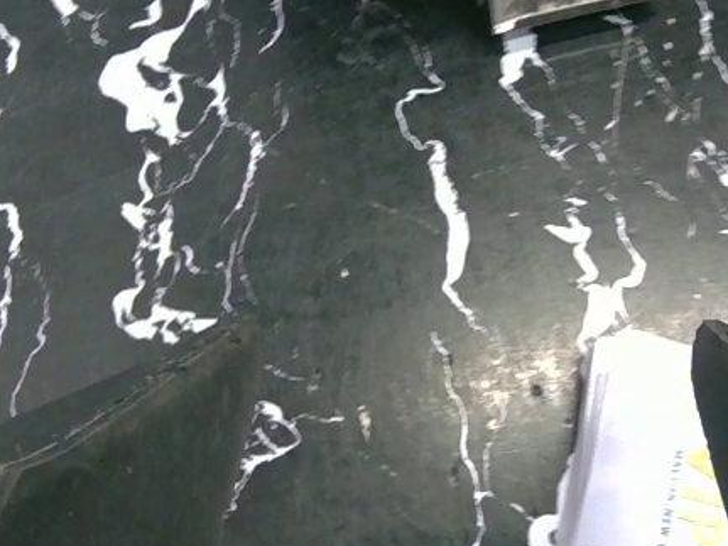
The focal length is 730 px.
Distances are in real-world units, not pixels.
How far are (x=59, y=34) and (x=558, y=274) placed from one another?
0.186 meters

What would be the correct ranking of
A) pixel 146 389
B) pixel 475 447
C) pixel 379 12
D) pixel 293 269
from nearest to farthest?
pixel 146 389
pixel 475 447
pixel 293 269
pixel 379 12

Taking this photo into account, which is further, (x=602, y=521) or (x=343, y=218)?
(x=343, y=218)

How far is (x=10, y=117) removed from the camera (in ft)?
0.840

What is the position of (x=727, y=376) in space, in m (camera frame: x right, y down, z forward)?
(0.064, 0.019, 0.122)

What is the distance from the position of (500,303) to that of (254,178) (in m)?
0.088

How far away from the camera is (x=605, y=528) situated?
0.179 meters

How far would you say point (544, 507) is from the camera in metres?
0.202

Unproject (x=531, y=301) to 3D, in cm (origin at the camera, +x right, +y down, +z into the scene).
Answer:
(5.2, 0.9, 22.0)

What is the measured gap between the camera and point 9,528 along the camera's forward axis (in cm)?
8.0

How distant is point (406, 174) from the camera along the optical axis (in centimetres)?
23.6

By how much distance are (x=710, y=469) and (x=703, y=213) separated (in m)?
0.084

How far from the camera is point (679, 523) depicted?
0.581ft

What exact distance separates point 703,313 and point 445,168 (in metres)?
0.094

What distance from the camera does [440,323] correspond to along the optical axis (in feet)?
0.725

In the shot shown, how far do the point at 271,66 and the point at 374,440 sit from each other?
129mm

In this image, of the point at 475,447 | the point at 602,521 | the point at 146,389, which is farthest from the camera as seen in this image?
the point at 475,447

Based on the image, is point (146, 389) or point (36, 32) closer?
point (146, 389)

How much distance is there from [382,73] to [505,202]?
62 millimetres

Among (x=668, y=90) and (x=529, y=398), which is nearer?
(x=529, y=398)

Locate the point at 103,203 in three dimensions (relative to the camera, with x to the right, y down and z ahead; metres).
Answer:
(-0.080, -0.022, 0.244)

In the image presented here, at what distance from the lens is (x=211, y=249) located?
9.29 inches

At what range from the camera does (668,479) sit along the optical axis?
18.1 centimetres
